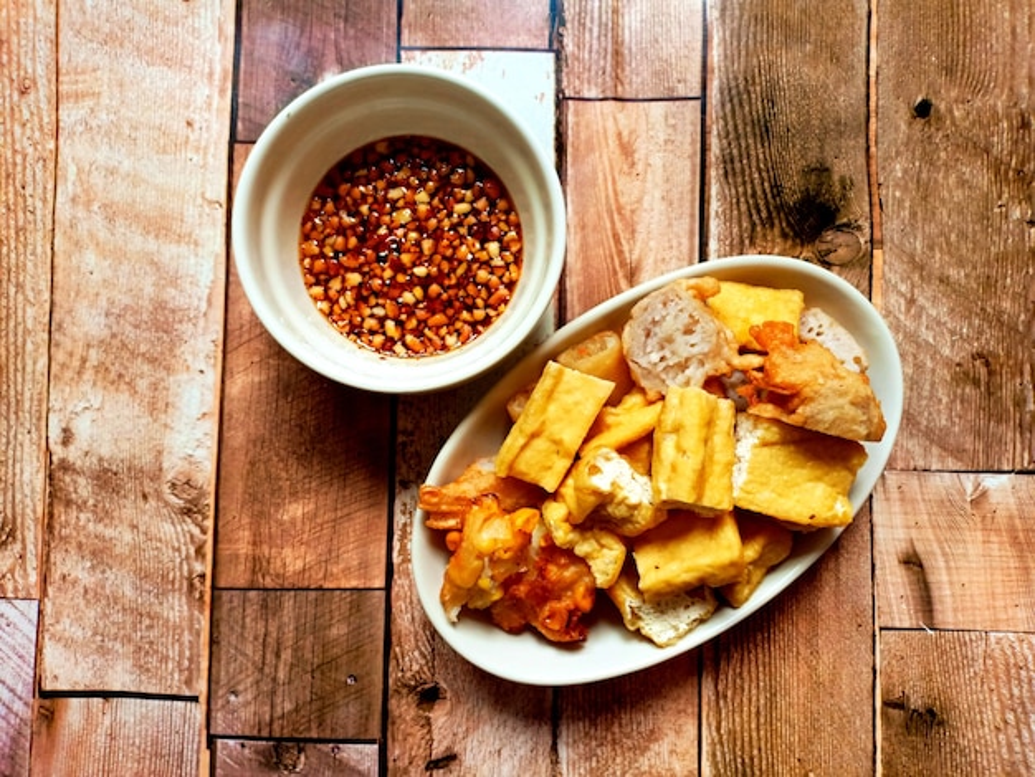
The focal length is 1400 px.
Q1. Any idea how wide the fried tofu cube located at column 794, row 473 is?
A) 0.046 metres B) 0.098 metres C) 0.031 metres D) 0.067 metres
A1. C

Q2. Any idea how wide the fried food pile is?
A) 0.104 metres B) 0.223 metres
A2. A

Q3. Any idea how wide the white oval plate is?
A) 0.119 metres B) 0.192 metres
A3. A

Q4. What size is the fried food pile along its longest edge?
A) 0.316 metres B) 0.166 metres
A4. B

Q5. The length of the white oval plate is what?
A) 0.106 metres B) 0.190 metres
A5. B

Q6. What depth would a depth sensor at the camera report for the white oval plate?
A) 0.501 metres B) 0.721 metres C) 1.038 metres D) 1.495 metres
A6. A

